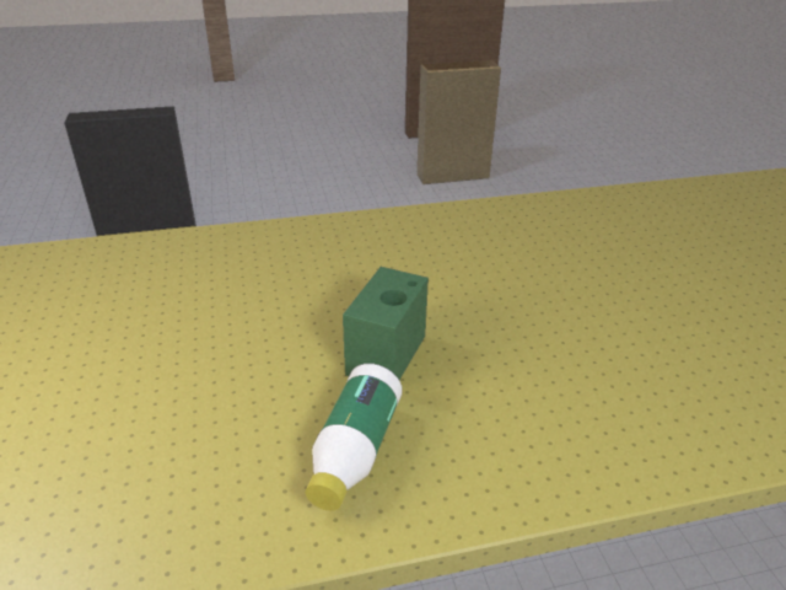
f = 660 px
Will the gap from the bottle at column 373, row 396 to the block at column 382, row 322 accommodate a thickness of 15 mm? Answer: yes
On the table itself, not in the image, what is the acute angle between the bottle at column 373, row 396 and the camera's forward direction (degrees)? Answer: roughly 16°
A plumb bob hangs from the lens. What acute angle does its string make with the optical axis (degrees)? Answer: roughly 54°
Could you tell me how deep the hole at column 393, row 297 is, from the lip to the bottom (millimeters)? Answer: roughly 15 mm
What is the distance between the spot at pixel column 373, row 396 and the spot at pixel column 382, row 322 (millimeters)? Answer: roughly 73 mm
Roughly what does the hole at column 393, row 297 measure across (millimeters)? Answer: roughly 27 mm
